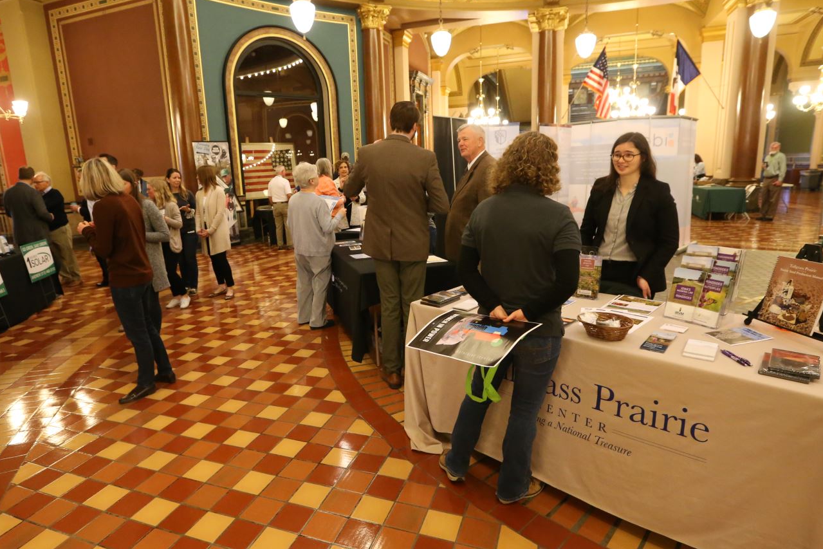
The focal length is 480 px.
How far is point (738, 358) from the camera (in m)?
1.602
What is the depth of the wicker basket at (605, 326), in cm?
181.7
